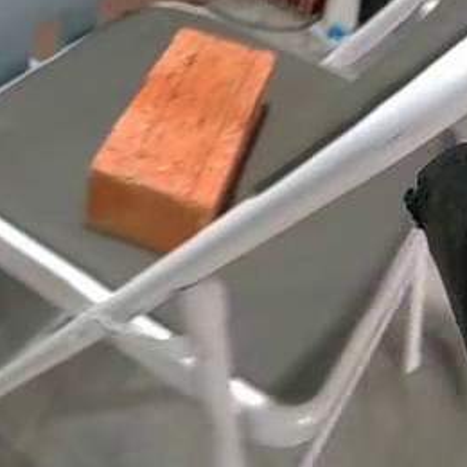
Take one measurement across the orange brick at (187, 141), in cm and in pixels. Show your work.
Actual span ≈ 9.8 cm
Edge pixels: (123, 116), (239, 163)
Apparent span = √((239 − 123)² + (163 − 116)²) = 125 px
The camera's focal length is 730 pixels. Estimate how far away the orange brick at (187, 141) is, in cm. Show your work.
Depth = focal length × actual span ÷ apparent span = 730 × 9.8 ÷ 125 = 57.2 cm
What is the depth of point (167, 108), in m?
0.587
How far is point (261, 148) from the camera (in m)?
0.647
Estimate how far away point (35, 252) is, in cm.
54.3
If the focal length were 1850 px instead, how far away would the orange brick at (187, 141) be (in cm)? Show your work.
Depth = focal length × actual span ÷ apparent span = 1850 × 9.8 ÷ 125 = 145.0 cm
